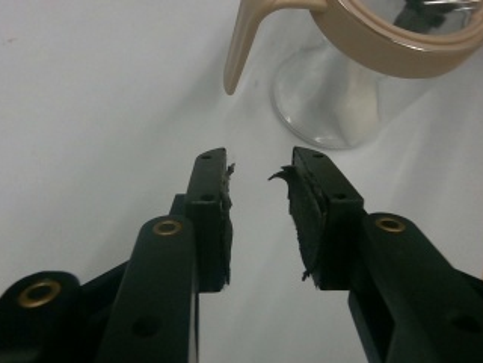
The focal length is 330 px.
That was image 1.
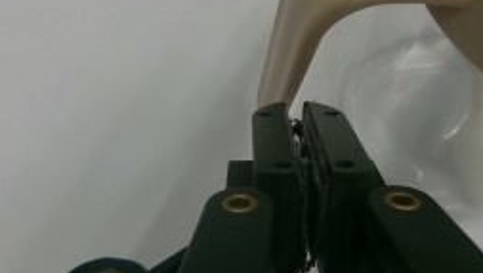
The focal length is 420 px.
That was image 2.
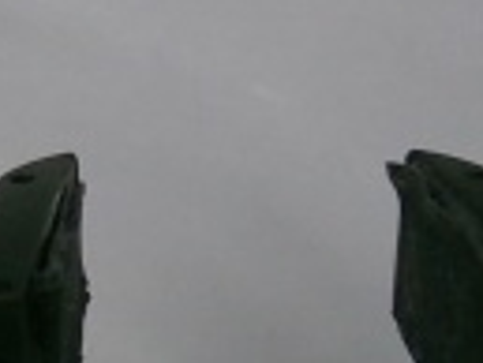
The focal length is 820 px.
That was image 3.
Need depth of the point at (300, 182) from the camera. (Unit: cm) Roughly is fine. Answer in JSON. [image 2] {"result_cm": 9}
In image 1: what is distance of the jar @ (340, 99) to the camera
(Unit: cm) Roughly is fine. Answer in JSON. {"result_cm": 22}
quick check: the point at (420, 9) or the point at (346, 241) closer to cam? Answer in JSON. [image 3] {"result": "point at (346, 241)"}
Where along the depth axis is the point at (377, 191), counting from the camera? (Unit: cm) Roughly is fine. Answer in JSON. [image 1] {"result_cm": 20}
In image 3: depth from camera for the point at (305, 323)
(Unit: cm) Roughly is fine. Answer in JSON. {"result_cm": 19}
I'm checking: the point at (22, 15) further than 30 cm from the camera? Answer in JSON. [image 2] {"result": false}
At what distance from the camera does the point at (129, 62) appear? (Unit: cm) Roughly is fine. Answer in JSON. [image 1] {"result_cm": 20}
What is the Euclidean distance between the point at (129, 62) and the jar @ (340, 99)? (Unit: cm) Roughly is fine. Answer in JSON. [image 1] {"result_cm": 14}
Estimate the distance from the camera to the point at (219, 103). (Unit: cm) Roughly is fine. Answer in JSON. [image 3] {"result_cm": 23}
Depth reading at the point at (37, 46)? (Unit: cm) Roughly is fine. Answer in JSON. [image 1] {"result_cm": 20}
